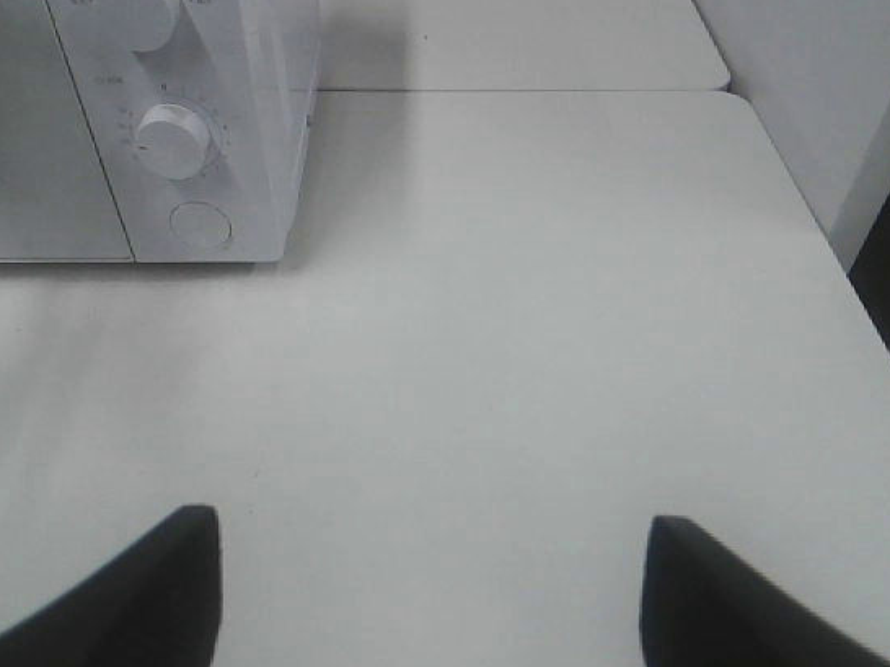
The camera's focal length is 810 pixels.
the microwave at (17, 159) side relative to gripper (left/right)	Left.
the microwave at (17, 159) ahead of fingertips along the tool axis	37.2 cm.
